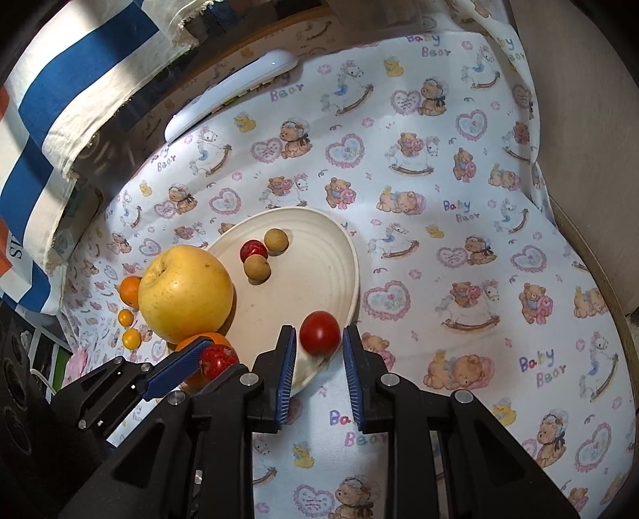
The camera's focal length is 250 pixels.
I need to know which of the white cloth at (459, 168) and the round red fruit at (319, 333) is farther from the camera. Probably the white cloth.
I need to know which of the surface at (321, 279) and the surface at (260, 193) is farther from the camera. Probably the surface at (260, 193).
I need to know which of the cream ridged plate at (344, 256) and the surface at (358, 402) is farther from the camera. Probably the cream ridged plate at (344, 256).
I need to know which of the surface at (141, 338) and the surface at (414, 73) is farther from the camera. Probably the surface at (141, 338).
Tell me the distance from the viewpoint to the surface at (292, 321). Answer in millimeters. Around 187 millimetres.
